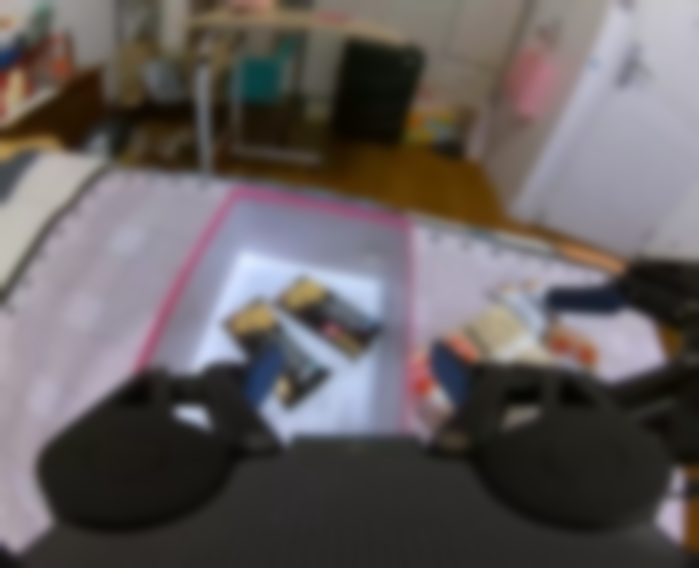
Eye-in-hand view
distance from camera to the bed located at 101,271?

Roughly 34.5 cm from the viewpoint.

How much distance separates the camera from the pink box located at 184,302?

Roughly 26.9 cm from the viewpoint.

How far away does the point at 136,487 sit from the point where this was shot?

Maybe 3.8 cm.

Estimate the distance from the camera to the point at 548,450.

The camera is 4.8 cm from the point at 548,450.

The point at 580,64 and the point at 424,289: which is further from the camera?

I think the point at 580,64.

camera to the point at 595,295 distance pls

16.5 cm from the camera.

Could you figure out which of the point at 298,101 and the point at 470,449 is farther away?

The point at 298,101 is the more distant one.

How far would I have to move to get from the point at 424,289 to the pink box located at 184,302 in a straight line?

About 30.0 cm, straight-line.

